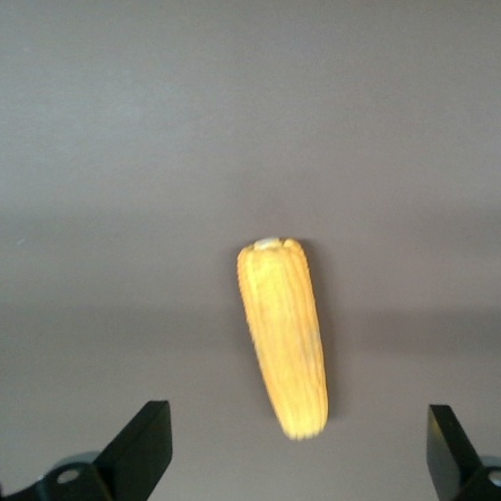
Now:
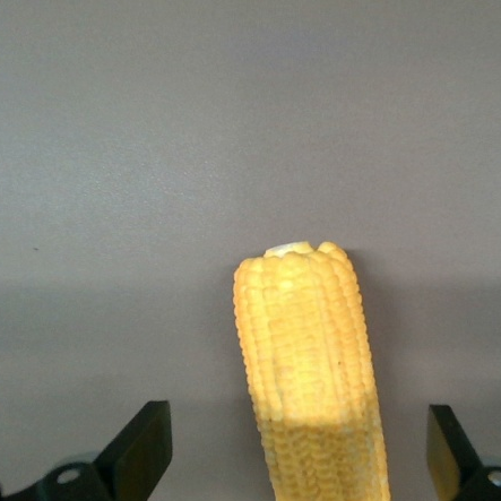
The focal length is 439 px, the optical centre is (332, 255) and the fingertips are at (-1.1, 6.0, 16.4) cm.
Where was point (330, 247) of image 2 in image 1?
[292, 242]
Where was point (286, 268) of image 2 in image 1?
[266, 258]
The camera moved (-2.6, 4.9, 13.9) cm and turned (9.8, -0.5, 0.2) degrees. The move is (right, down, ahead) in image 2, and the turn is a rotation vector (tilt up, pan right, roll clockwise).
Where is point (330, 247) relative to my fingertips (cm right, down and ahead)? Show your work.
In image 1: (292, 242)
Lens distortion: small
With the camera's turn undone = (292, 242) rotated by (-9.8, 0.5, -0.2) degrees = (296, 318)
Disparity in y = 318 - 247 = 71 px
Pixels from centre = 318 - 255 = 63 px
Depth = (focal length × move down - pixels from centre × move ahead) / disparity = (439 × 4.9 - 63 × 13.9) / 71 = (2151.1 - 875.7) / 71 = 1275.4 / 71 = 18.0 cm
Right of the camera = (x - centre x) × depth / focal length = (330 - 332) × 18.0 / 439 = -0.1 cm
Down from the camera = (y - centre y) × depth / focal length = (247 - 255) × 18.0 / 439 = -0.3 cm
Offset = (right, down, depth) - fingertips = (-0.1, -0.3, 18.0) - (-1.1, 6.0, 16.4) = (1.0, -6.3, 1.6) cm
Between the fingers? no
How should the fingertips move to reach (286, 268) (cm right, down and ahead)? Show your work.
In image 1: (266, 258)
Lens distortion: small
With the camera's turn undone = (266, 258) rotated by (-9.8, 0.5, -0.2) degrees = (269, 334)
Disparity in y = 334 - 268 = 66 px
Pixels from centre = 334 - 255 = 79 px
Depth = (focal length × move down - pixels from centre × move ahead) / disparity = (439 × 4.9 - 79 × 13.9) / 66 = (2151.1 - 1098.1) / 66 = 1053 / 66 = 16.0 cm
Right of the camera = (x - centre x) × depth / focal length = (286 - 332) × 16.0 / 439 = -1.7 cm
Down from the camera = (y - centre y) × depth / focal length = (268 - 255) × 16.0 / 439 = 0.5 cm
Offset = (right, down, depth) - fingertips = (-1.7, 0.5, 16.0) - (-1.1, 6.0, 16.4) = (-0.6, -5.5, -0.4) cm
Between the fingers? no
